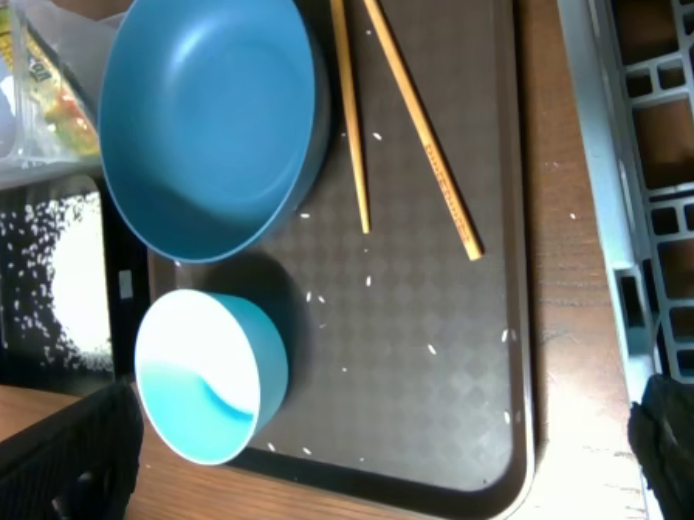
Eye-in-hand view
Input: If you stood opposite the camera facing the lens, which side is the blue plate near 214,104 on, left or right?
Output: right
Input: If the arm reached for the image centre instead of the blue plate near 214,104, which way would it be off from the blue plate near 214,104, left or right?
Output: right
